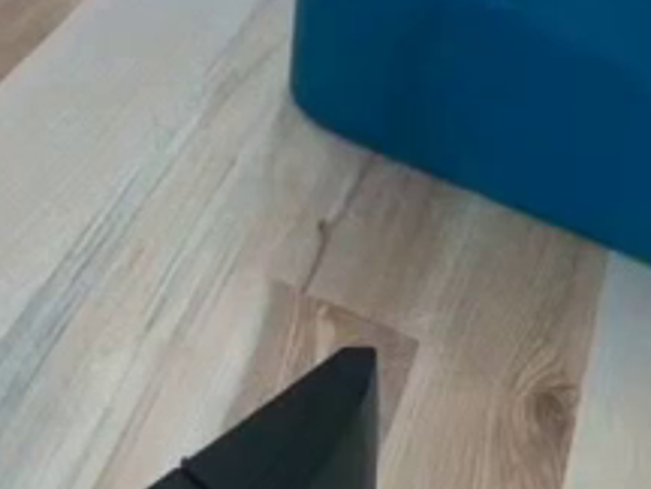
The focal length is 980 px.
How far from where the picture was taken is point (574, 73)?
0.793 feet

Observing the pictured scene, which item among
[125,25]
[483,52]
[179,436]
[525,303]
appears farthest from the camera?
[125,25]

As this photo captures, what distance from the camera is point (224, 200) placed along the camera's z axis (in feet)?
0.879

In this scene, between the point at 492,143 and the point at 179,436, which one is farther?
the point at 492,143

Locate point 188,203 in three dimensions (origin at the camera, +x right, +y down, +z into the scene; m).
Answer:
(-0.035, -0.011, 0.264)

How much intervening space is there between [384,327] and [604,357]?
0.062m

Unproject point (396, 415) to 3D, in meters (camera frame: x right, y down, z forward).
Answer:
(0.018, 0.041, 0.236)

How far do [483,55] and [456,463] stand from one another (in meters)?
0.102

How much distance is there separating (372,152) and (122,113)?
0.237ft

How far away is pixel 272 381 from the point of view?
0.771 ft

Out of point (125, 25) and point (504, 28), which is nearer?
point (504, 28)

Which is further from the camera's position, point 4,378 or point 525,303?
point 525,303

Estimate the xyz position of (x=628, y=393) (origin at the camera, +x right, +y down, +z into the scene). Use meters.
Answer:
(0.081, 0.040, 0.255)

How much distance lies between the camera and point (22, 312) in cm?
23.3

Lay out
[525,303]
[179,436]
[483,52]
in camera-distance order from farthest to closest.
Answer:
1. [525,303]
2. [483,52]
3. [179,436]

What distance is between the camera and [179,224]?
259mm

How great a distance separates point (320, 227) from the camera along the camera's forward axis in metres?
0.269

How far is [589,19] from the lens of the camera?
365mm

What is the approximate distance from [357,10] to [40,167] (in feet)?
0.300

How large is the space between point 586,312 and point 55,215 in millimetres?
144

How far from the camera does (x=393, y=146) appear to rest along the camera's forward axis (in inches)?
11.27

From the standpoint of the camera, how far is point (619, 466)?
9.42 inches

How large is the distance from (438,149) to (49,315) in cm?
11.5
